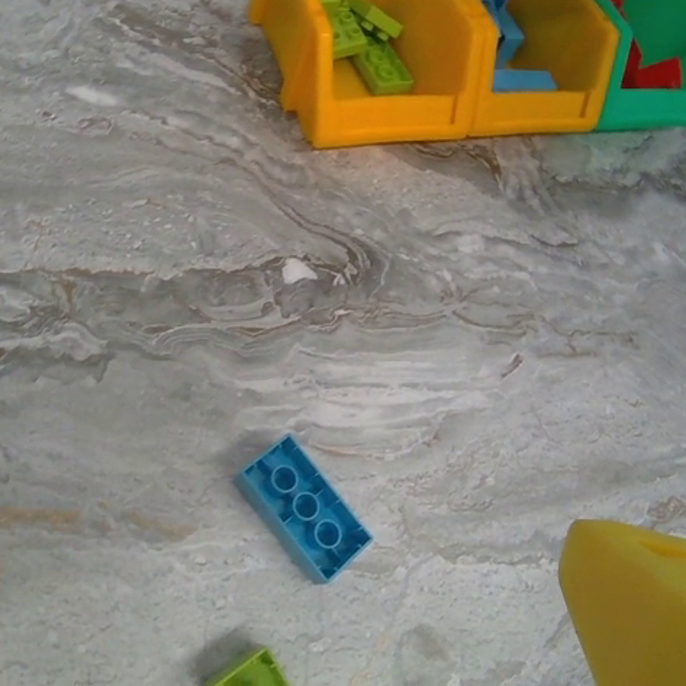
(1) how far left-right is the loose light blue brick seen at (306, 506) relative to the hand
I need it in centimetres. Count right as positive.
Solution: 1.6
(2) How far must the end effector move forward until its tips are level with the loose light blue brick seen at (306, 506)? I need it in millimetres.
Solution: 144
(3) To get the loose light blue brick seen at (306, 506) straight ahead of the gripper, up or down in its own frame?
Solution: down
